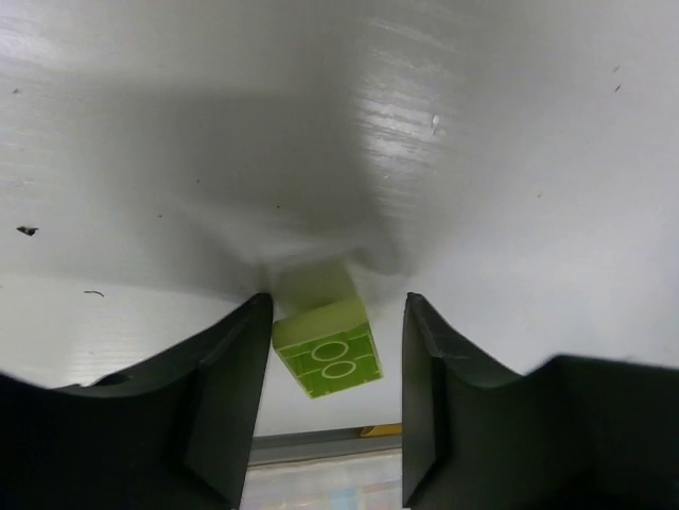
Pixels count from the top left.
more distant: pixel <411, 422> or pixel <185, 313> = pixel <185, 313>
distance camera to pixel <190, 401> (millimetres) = 73
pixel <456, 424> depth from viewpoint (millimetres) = 64
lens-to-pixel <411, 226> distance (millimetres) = 137
